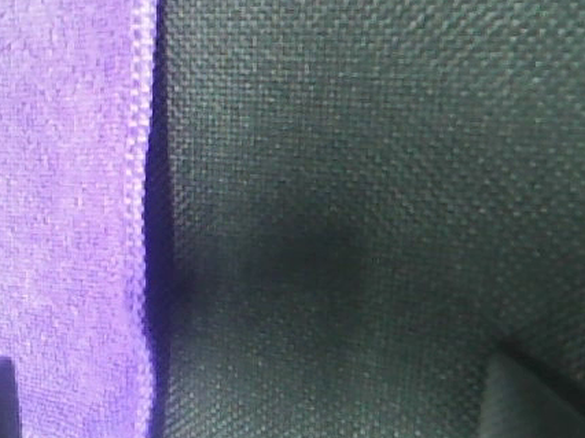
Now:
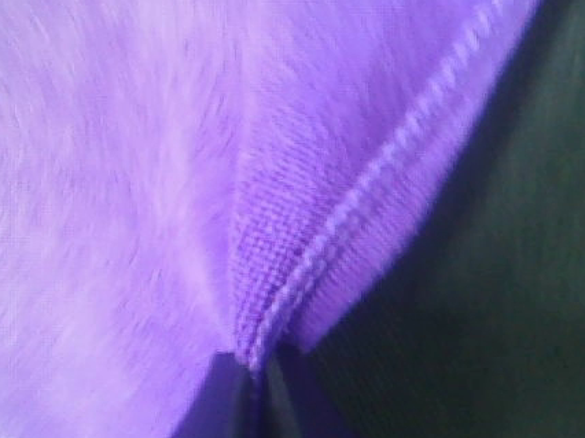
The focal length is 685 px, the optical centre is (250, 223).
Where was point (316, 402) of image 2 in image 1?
on the gripper
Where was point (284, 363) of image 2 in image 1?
on the gripper
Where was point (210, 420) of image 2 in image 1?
on the gripper
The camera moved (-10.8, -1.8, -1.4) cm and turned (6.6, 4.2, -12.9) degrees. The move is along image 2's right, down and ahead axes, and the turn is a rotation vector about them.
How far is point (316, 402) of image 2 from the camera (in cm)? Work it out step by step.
In image 1: it moves with the camera, so can't triangulate
Depth by eye ≈ 9.6 cm
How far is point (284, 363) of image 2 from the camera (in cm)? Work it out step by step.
In image 1: it moves with the camera, so can't triangulate
Depth by eye ≈ 10.9 cm
